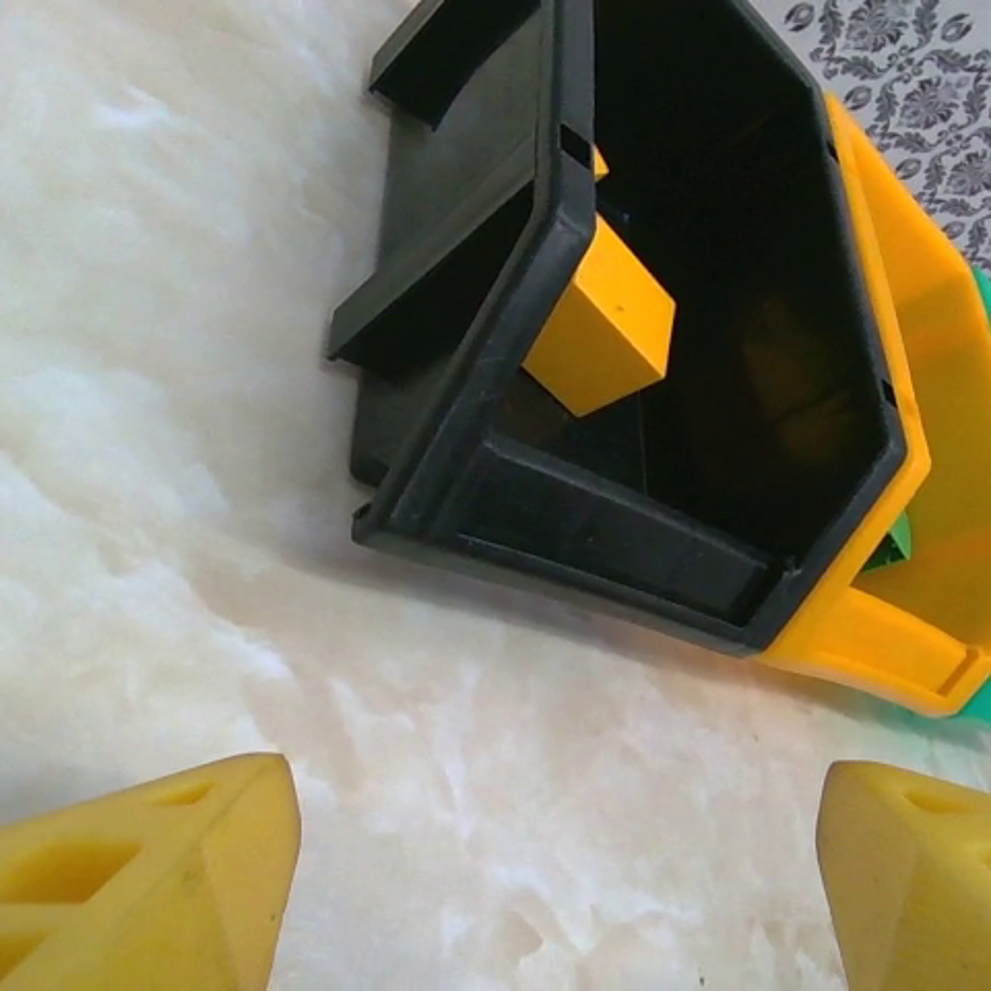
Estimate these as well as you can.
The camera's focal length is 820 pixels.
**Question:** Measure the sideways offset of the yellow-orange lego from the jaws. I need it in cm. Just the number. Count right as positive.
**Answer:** +1.0

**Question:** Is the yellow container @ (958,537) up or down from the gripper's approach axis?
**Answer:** down

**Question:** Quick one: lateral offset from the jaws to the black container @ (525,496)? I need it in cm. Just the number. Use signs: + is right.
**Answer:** -0.6

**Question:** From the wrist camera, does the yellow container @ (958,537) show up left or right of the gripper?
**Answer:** right

